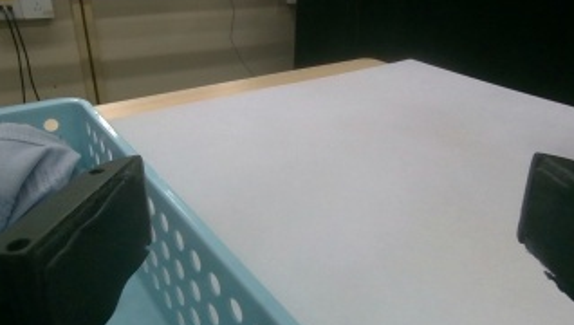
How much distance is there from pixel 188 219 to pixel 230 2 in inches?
63.23

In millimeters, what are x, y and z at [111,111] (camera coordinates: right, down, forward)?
(-225, -66, 501)

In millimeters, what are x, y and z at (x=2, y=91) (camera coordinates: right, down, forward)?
(-888, -223, 1222)

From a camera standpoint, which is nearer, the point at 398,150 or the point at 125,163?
the point at 125,163

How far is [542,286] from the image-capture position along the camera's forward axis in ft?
0.84

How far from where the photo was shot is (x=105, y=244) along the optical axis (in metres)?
0.07

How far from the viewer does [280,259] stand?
26.4 cm

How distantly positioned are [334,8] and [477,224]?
1.27m

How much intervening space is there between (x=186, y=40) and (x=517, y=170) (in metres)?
1.42

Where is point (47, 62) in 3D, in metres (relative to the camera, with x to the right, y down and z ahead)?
(-0.782, -0.328, 1.273)

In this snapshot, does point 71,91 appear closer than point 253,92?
No

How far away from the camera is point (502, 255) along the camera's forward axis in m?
0.28

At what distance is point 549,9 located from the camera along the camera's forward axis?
0.86m

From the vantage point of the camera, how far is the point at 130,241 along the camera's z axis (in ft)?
0.27

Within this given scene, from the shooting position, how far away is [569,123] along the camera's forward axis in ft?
1.65

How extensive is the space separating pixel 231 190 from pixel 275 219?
0.05 meters

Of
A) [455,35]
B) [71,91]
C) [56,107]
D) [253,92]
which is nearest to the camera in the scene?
[56,107]

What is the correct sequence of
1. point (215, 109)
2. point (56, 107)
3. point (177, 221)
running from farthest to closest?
point (215, 109)
point (56, 107)
point (177, 221)

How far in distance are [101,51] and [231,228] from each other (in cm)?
132.8

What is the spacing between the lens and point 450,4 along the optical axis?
1078 mm

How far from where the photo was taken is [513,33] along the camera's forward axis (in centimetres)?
94.2

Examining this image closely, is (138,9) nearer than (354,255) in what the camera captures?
No

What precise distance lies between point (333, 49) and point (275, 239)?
1326 millimetres
